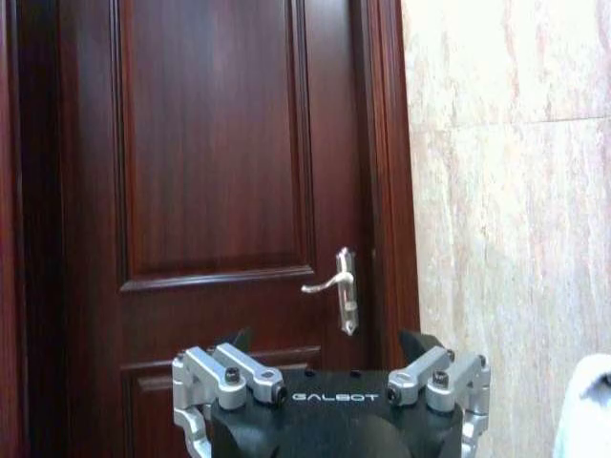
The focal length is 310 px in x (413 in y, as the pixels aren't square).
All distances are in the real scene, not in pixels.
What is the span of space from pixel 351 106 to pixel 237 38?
29.2cm

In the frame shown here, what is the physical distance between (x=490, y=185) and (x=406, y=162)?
17.9cm

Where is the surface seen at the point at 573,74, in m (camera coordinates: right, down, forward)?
(0.542, -0.241, 0.637)

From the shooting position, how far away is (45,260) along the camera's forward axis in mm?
633

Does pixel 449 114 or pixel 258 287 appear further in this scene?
pixel 258 287

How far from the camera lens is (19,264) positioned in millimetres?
577

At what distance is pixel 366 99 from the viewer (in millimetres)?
657

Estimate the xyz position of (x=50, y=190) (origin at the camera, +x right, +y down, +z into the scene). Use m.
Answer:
(-0.557, -0.065, 0.658)

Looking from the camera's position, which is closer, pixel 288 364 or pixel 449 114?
pixel 449 114

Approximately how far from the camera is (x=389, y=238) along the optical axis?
1.965 ft

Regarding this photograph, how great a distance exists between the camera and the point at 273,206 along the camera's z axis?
2.319ft

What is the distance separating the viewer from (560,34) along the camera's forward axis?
2.101 ft

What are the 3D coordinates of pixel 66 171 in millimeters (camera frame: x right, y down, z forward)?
(-549, -100, 692)

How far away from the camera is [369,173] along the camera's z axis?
2.123 ft

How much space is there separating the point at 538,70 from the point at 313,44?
0.478 meters

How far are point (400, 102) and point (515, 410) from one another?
50.6cm

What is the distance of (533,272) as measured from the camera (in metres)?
0.614

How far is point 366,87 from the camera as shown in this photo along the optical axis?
655mm

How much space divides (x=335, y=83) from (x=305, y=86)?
7.1 cm

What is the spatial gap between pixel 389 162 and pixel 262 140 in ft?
0.963
